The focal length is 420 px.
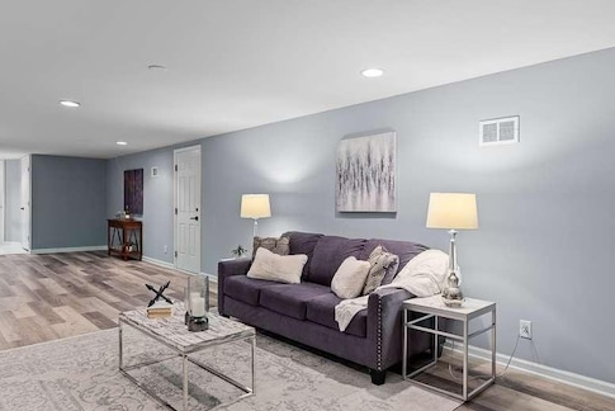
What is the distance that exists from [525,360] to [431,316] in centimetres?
71

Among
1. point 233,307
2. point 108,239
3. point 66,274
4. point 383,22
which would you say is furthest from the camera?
point 108,239

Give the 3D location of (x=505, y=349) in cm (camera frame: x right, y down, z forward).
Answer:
(150, 109, 324)

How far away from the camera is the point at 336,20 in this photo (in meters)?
2.39

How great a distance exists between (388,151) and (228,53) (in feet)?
5.79

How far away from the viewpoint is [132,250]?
28.0 feet

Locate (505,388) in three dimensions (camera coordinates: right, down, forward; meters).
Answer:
(1.32, 1.23, 2.86)

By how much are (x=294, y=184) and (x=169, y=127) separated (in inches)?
79.6

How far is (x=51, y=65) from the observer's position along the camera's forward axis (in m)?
3.12

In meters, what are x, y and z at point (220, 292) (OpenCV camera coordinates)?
(-0.90, 0.90, 4.34)

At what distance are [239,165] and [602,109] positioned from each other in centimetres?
421

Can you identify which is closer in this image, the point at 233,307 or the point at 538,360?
the point at 538,360

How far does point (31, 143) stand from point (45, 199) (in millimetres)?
2146

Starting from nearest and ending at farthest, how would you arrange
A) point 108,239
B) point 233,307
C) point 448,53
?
1. point 448,53
2. point 233,307
3. point 108,239

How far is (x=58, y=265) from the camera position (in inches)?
296

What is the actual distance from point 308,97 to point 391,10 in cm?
182

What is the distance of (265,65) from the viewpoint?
3138 mm

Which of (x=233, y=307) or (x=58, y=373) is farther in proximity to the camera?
(x=233, y=307)

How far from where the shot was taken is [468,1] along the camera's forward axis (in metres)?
2.17

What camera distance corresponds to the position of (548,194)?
119 inches

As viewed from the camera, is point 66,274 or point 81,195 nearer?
point 66,274

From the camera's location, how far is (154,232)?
813cm

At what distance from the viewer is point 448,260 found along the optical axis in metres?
3.35
